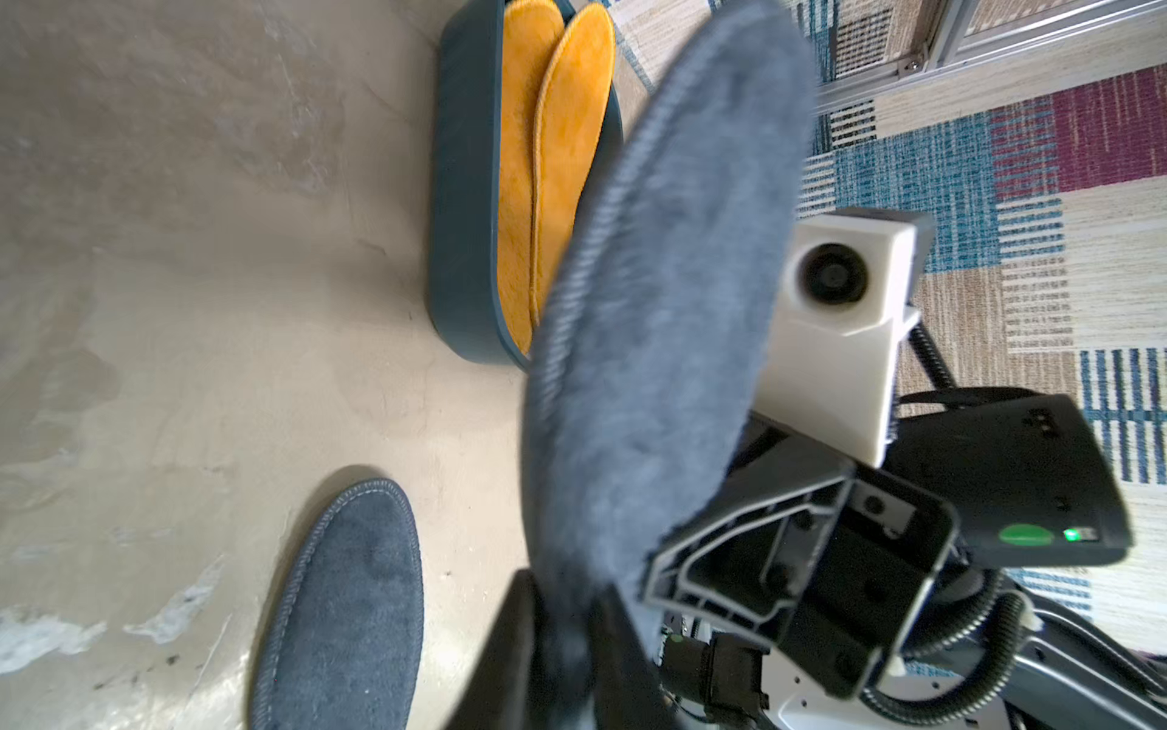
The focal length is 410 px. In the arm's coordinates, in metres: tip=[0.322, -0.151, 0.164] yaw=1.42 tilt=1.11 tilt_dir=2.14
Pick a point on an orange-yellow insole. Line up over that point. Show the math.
Orange-yellow insole: pixel (577, 82)
Spot straight below the gripper: (278, 513)
Error right in the picture ≈ 0.145 m
Error up in the picture ≈ 0.270 m
Picture right, in the arm's axes = (cos(yaw), sin(yaw)) = (cos(1.42), sin(1.42)) = (0.150, 0.989)
Picture up, in the arm's axes = (-sin(yaw), cos(yaw)) = (-0.989, 0.150)
Move = error right × picture right + error up × picture up = 0.145 × (0.150, 0.989) + 0.270 × (-0.989, 0.150) = (-0.245, 0.184) m
New position = tip + move = (0.322, -0.151) + (-0.245, 0.184) = (0.077, 0.033) m
Length of the move = √((-0.245)² + 0.184²) = 0.306 m
Lined up before moving (within 0.02 m)? 0.306 ≥ 0.02, so no
